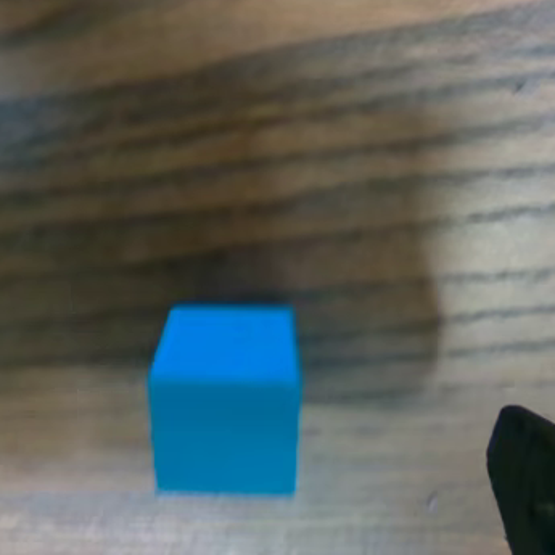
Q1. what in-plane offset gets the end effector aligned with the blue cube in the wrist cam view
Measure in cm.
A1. 0.1 cm left and 1.3 cm up

